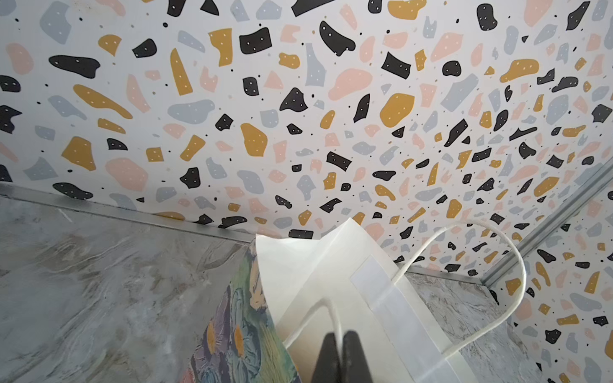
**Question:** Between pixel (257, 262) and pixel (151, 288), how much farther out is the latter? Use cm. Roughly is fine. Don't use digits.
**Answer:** twenty-four centimetres

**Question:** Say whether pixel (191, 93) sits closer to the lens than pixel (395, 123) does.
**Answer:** yes

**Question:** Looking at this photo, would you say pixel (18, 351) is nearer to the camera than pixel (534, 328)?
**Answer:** yes

